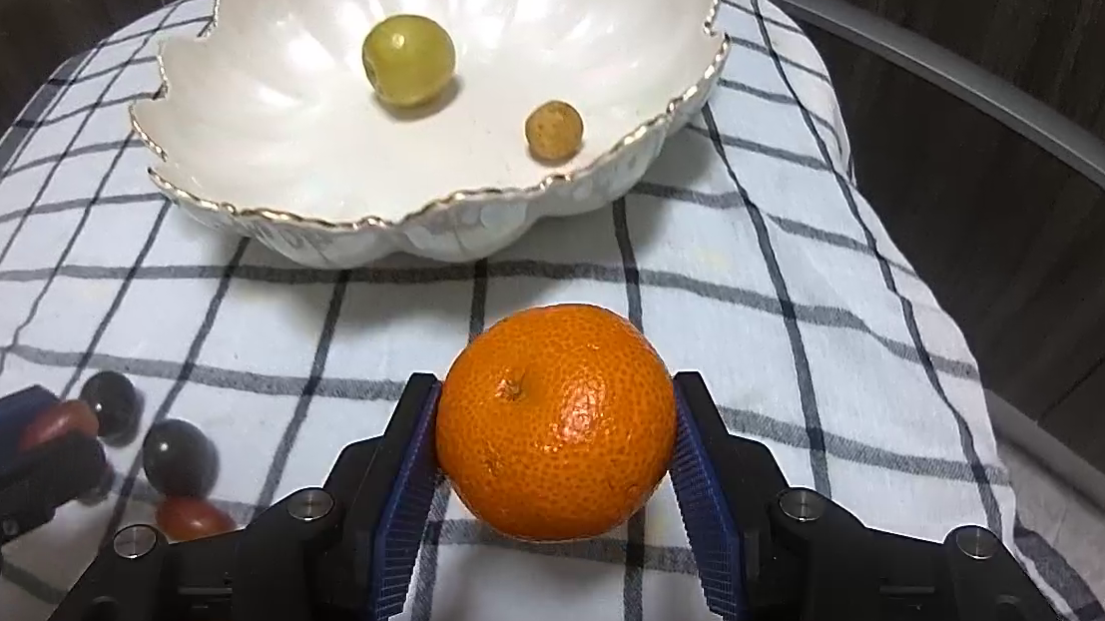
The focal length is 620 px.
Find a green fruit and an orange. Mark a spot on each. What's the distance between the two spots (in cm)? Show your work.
Green fruit: at (408, 58), depth: about 28.6 cm
Orange: at (558, 414), depth: about 9.7 cm
Difference across the image: about 13.2 cm
Depth difference = 28.6 - 9.7 = 18.9 cm
Distance = sqrt(difference across the image^2 + depth difference^2) = sqrt(13.2^2 + 18.9^2) = 23.1 cm
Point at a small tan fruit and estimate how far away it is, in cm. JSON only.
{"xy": [553, 131], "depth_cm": 26.2}
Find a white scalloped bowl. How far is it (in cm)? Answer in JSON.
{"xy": [271, 135], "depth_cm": 30.1}
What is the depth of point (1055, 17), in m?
0.35
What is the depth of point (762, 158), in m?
0.28
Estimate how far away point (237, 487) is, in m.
0.18
